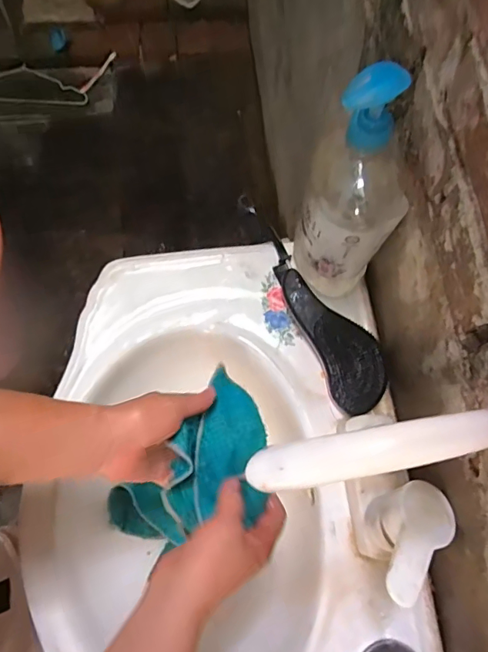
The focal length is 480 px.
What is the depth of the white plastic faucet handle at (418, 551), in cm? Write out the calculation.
Opposite edges: (443, 494), (387, 590)
True span ≈ 9.4 cm
Apparent span = sqrt((443 - 387)^2 + (590 - 494)^2) = 111 px
Depth = focal length * true span / apparent span = 480 * 9.4 / 111 = 40.6 cm
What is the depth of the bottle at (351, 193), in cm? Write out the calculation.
Opposite edges: (390, 61), (333, 297)
True span ≈ 23.5 cm
Apparent span = sqrt((390 - 333)^2 + (297 - 61)^2) = 243 px
Depth = focal length * true span / apparent span = 480 * 23.5 / 243 = 46.4 cm
